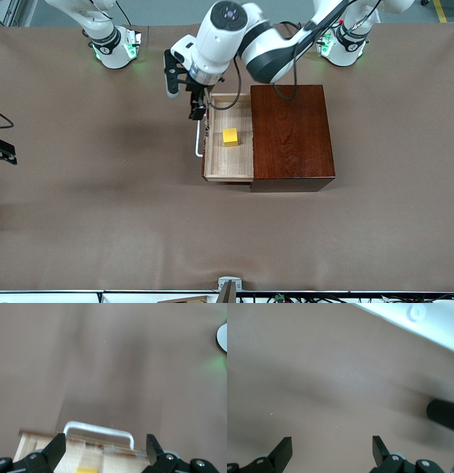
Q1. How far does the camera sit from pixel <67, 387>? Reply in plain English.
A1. 0.494 metres from the camera.

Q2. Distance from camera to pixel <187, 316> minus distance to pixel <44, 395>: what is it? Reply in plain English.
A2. Pixel <187, 316> is farther by 0.105 metres.

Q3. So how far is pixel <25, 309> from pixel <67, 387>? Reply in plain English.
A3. Around 0.378 metres.

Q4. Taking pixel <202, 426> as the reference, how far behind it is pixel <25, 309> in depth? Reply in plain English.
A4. Looks like 0.073 metres.

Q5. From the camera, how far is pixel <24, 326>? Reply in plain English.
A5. Pixel <24, 326> sits about 0.540 metres away.

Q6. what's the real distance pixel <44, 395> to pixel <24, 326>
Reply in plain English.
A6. approx 0.300 metres

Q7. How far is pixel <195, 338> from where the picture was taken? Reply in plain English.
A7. I'd say 0.565 metres.

